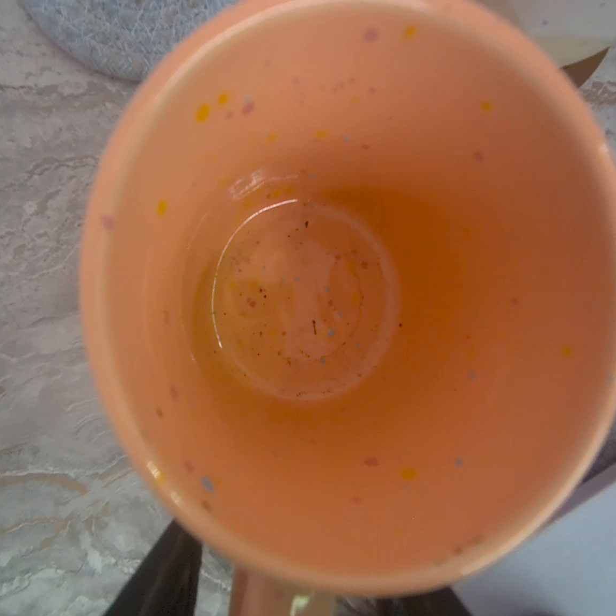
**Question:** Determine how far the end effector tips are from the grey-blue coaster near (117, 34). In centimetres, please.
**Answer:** 17.1 centimetres

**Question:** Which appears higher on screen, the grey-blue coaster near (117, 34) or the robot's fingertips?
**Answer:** the grey-blue coaster near (117, 34)

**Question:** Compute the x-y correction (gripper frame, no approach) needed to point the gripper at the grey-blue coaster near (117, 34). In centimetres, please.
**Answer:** left by 6.3 centimetres and up by 11.6 centimetres

